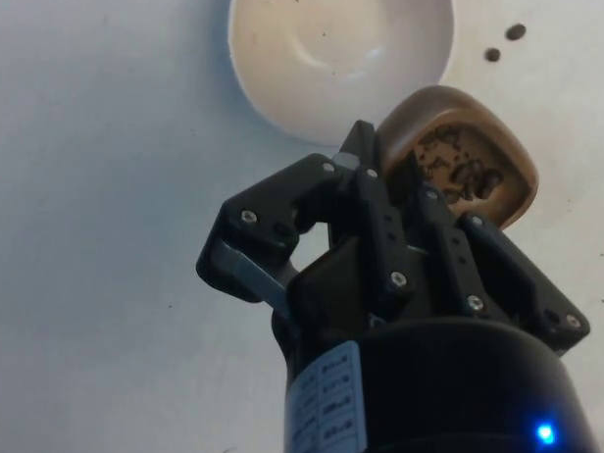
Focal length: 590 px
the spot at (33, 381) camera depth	51 cm
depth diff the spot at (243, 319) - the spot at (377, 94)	12 cm
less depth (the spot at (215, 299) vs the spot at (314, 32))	The spot at (314, 32)
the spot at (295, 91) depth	36 cm
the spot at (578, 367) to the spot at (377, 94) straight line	31 cm
